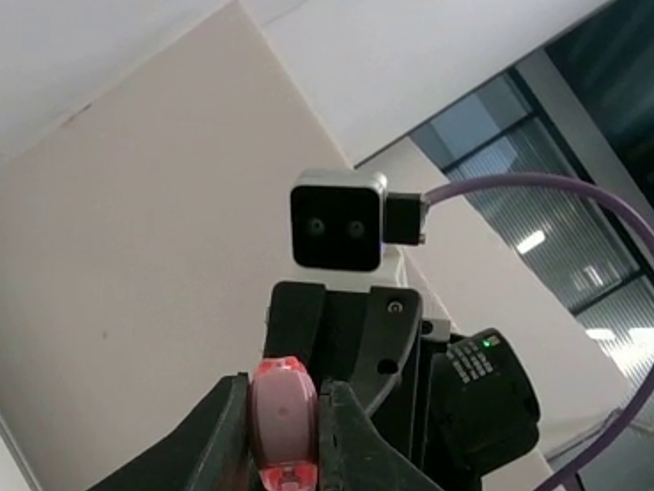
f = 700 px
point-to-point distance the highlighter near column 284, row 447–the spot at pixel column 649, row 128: 4.3 metres.
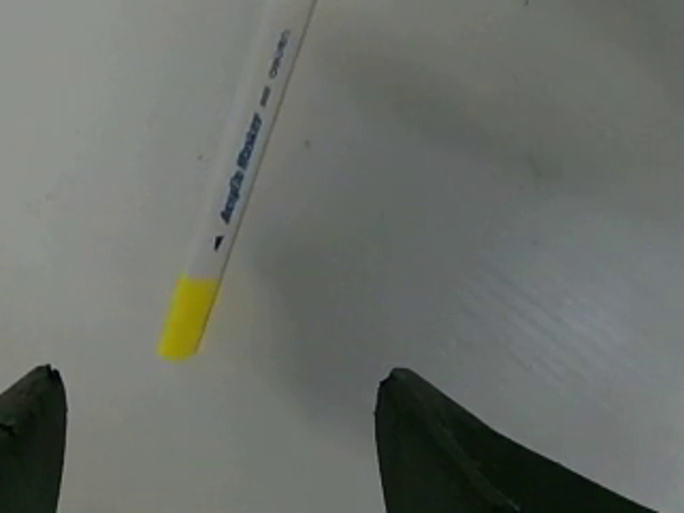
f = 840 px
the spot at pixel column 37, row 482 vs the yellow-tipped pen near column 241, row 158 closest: The spot at pixel column 37, row 482.
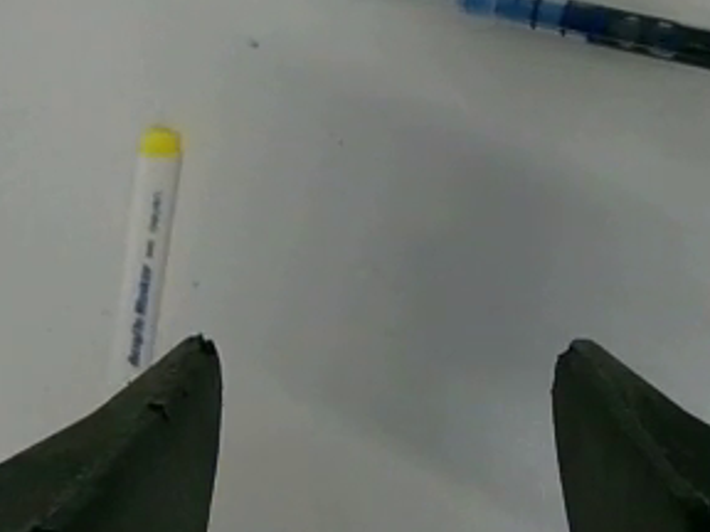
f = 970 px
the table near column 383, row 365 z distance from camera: 0.3 metres.
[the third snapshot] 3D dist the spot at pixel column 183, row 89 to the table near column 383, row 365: 0.1 metres.
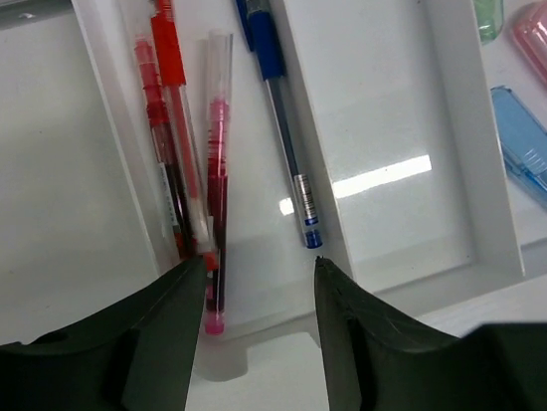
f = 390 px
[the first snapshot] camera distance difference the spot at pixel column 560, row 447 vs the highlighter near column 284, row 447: 1.9 metres.
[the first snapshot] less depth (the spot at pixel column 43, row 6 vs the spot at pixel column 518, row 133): The spot at pixel column 43, row 6.
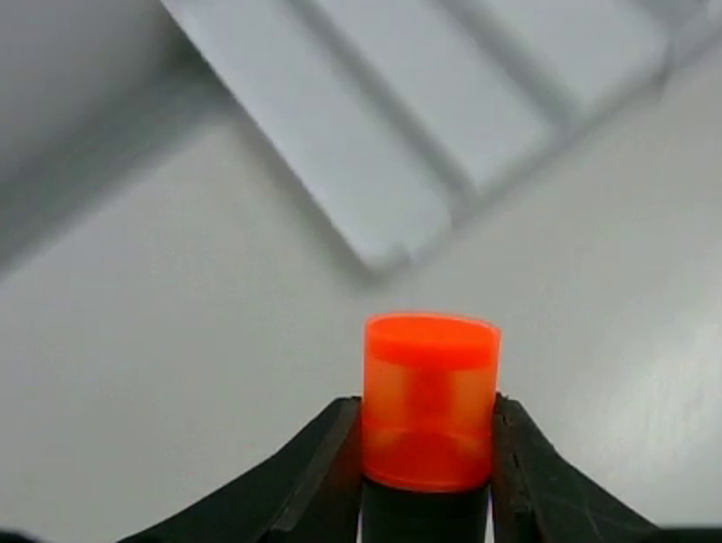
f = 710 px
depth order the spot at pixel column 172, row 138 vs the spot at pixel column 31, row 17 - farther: The spot at pixel column 172, row 138.
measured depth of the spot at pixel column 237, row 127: 0.5 metres.
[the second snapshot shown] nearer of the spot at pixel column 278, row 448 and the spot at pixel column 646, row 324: The spot at pixel column 646, row 324.
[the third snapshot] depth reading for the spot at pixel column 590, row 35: 0.2 metres.
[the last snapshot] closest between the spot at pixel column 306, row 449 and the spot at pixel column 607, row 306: The spot at pixel column 306, row 449.
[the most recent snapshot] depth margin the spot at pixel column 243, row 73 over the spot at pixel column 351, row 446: 0.4 metres.
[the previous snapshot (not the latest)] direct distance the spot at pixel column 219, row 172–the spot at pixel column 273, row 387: 0.1 metres.
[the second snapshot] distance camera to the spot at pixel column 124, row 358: 0.3 metres.
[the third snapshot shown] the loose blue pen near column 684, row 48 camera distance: 0.2 metres.
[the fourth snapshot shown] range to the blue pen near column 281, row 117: 0.2 metres.
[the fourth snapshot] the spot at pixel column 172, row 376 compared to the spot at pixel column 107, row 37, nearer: The spot at pixel column 172, row 376.
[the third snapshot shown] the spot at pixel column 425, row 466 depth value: 0.3 metres.
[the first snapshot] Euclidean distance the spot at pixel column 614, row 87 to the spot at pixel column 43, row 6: 3.9 metres.
